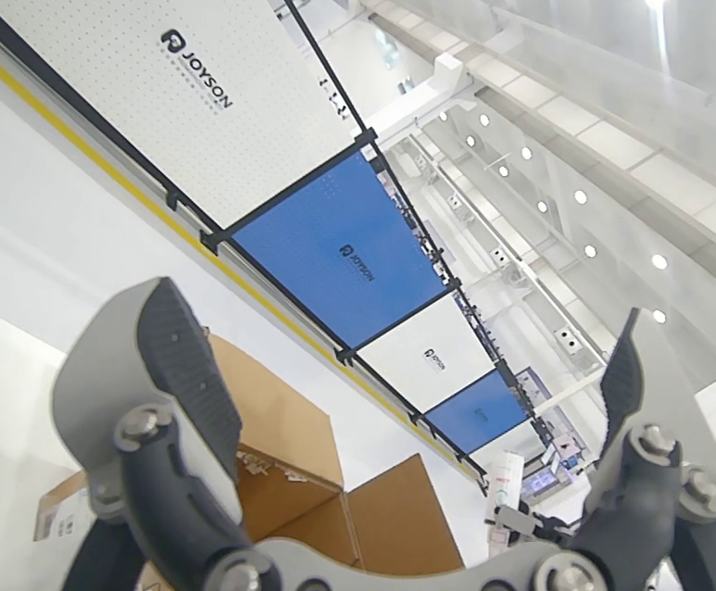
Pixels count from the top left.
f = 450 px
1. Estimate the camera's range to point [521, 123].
881.6 cm.
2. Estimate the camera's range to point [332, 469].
61.9 cm.
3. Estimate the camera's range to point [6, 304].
132.7 cm.
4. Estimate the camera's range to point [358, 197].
280.8 cm.
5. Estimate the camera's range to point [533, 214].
936.0 cm.
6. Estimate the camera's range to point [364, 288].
333.2 cm.
